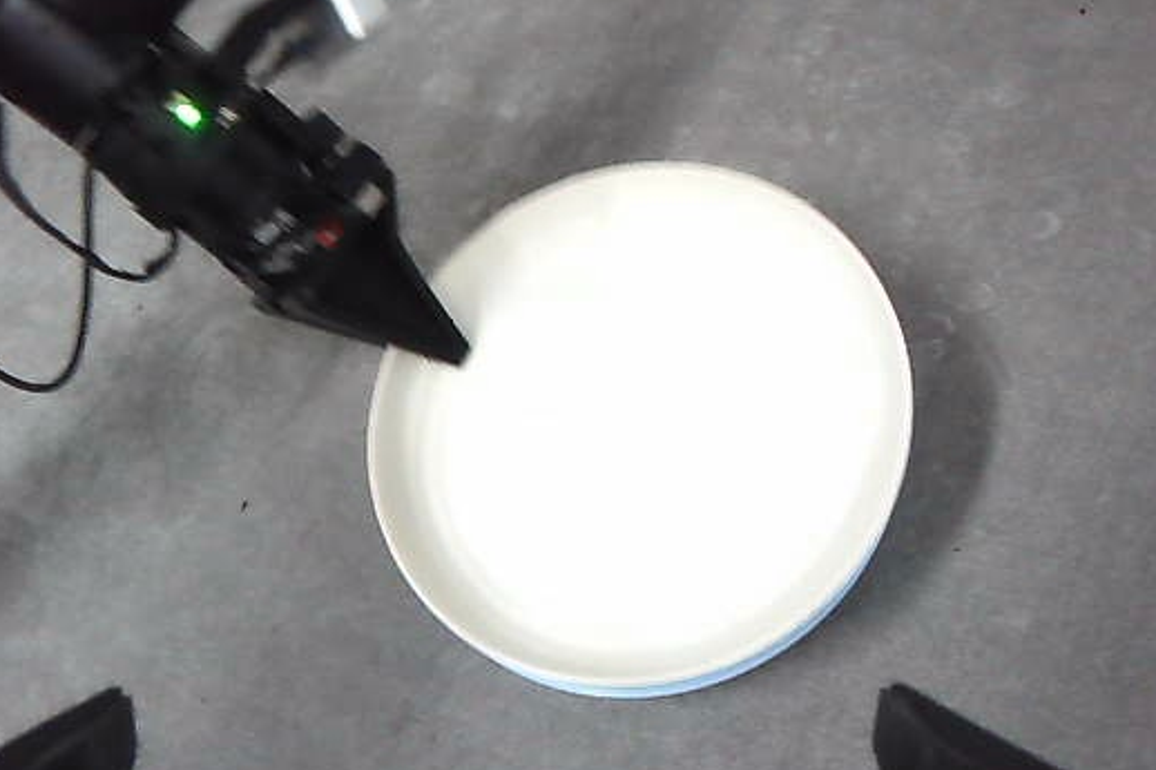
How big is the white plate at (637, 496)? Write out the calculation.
Real span ≈ 21.2 cm
Opposite edges: (498, 659), (793, 197)
Span in pixels = √((793 - 498)² + (659 - 197)²) = 548 px
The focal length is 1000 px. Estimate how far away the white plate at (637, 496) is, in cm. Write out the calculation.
Distance = focal length × real span / span in pixels = 1000 × 21.2 / 548 = 38.7 cm
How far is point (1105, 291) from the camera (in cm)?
39.7
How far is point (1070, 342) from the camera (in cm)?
39.2
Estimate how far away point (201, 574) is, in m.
0.491
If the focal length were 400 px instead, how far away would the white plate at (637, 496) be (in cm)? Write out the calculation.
Distance = focal length × real span / span in pixels = 400 × 21.2 / 548 = 15.5 cm
